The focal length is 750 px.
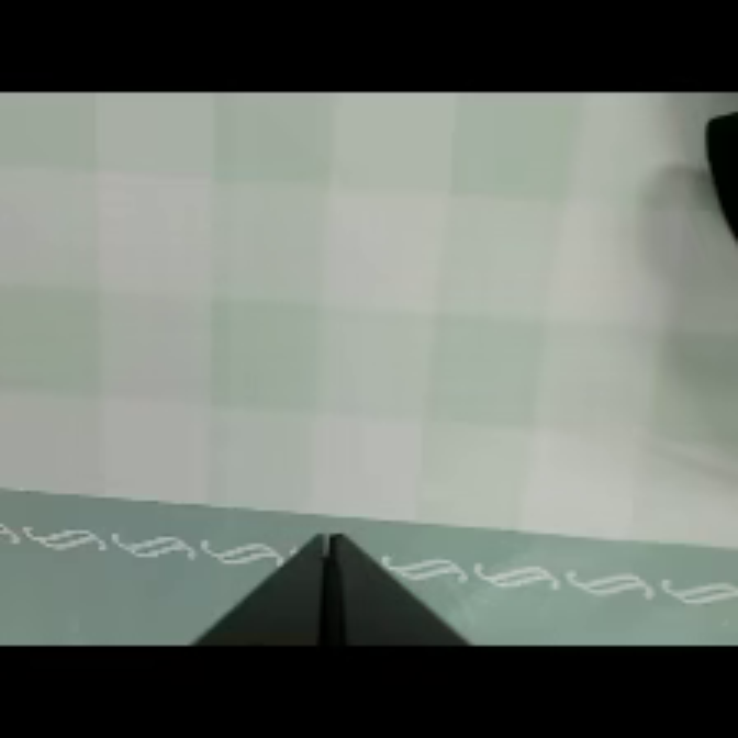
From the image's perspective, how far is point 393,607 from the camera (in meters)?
0.146

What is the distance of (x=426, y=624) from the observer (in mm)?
138

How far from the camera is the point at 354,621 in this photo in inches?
5.82

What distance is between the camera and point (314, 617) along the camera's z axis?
155 millimetres

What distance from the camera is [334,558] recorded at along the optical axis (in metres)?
0.177

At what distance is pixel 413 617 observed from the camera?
141 millimetres

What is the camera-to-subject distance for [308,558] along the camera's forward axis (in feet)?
0.577
